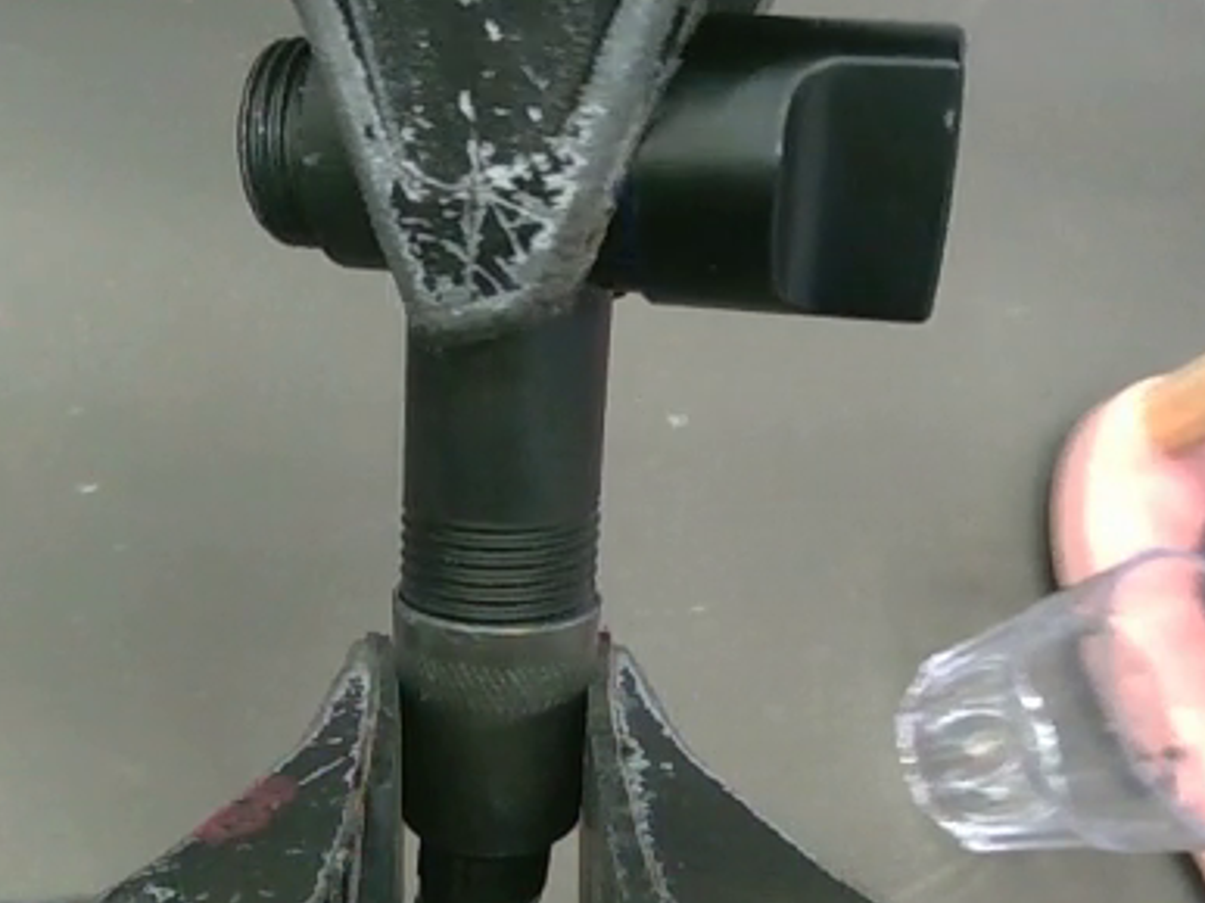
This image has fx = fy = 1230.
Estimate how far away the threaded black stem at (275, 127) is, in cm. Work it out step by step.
Real span: about 1.8 cm
Opposite edges: (274, 42), (277, 238)
Span in the image = sqrt((277 - 274)^2 + (238 - 42)^2) = 196 px
Distance from the camera = focal length * real span / span in the image = 1230 * 1.8 / 196 = 11.3 cm
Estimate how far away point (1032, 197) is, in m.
0.534
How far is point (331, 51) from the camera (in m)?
0.098
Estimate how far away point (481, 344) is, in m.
0.114
